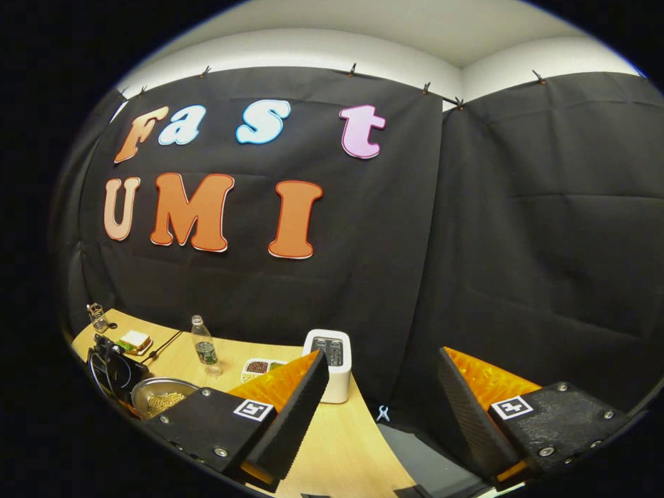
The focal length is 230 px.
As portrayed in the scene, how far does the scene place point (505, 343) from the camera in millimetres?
429

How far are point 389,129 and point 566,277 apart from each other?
784mm

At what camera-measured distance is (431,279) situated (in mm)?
781

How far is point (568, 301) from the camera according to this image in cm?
28.1

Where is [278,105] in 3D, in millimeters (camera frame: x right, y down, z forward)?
(-230, -583, 660)

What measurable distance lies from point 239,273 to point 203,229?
8.59 inches

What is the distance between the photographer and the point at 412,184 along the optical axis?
753 millimetres

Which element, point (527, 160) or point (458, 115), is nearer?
point (527, 160)

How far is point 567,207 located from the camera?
30.6 cm

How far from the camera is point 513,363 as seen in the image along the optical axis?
0.381 m

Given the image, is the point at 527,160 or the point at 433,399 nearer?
the point at 527,160

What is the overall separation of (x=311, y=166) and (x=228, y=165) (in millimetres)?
293

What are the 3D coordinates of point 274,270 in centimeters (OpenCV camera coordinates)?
(-19.5, 7.8, 74.4)

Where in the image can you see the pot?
[159, 399]

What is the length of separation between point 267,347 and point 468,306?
71.5cm

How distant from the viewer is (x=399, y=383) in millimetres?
854

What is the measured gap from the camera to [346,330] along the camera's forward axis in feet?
2.632

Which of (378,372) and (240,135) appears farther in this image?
(378,372)

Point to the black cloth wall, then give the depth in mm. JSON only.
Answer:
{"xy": [565, 225], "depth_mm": 311}
